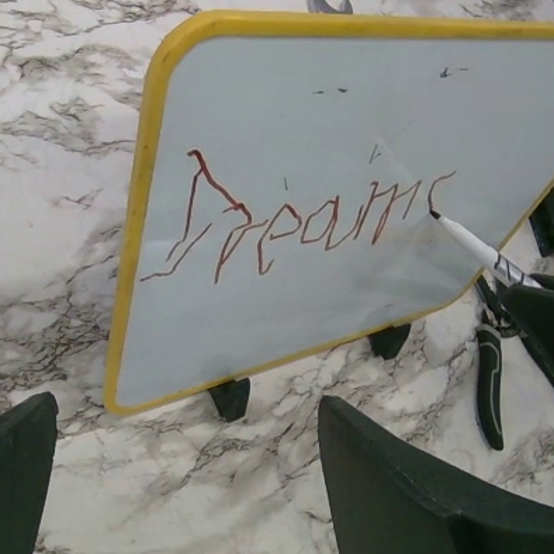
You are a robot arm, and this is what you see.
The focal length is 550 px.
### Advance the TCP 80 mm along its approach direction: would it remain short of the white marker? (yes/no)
yes

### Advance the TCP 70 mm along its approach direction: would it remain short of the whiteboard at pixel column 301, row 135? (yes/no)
yes

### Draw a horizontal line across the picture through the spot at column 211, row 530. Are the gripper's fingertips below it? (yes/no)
no

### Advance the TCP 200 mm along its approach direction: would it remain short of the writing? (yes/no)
no

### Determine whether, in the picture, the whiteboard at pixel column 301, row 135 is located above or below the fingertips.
above

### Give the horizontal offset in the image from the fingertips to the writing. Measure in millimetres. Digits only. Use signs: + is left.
-55

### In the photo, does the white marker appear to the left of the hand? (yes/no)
no

